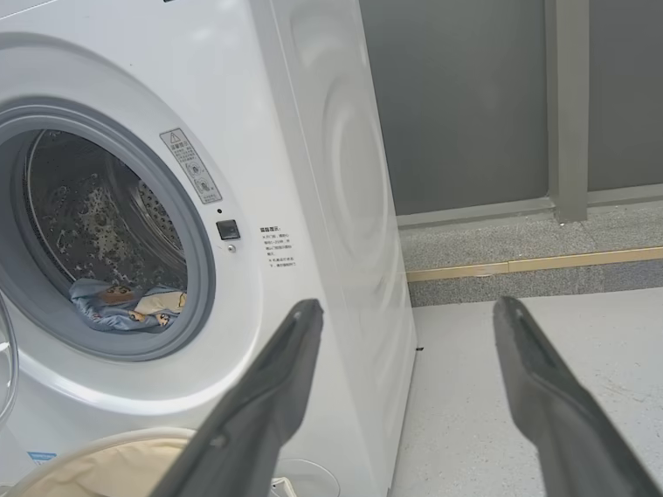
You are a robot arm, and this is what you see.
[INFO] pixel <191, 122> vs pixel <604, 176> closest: Pixel <191, 122>
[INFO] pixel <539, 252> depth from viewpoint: 104.6 centimetres
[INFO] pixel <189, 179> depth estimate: 49.0 centimetres
